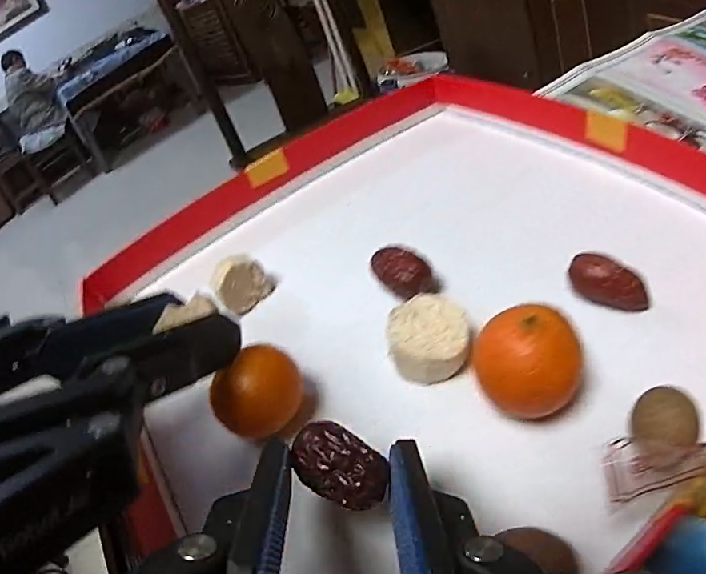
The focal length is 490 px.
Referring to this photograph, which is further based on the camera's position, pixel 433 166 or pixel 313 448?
pixel 433 166

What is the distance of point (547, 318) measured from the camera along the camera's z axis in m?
0.130

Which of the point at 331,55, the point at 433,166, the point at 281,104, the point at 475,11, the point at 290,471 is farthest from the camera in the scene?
the point at 331,55

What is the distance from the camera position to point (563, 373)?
125 mm

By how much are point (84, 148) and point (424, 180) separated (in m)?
3.771

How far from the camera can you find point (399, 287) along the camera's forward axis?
0.613 feet

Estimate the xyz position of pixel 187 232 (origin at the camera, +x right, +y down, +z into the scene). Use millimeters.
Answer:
(-94, -32, 271)

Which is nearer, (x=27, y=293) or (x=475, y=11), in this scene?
(x=475, y=11)

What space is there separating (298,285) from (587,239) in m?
0.130

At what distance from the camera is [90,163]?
130.88 inches

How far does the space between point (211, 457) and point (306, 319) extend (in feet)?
0.227

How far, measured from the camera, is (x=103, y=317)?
0.146 meters

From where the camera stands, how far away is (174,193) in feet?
7.948

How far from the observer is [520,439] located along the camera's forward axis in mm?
137

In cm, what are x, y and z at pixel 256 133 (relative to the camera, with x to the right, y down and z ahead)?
(-54.3, -88.8, 269.9)

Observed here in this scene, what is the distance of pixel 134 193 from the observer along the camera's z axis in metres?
2.659

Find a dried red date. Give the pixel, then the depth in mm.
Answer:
(342, 467), 111 mm

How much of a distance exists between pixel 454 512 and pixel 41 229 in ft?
11.612
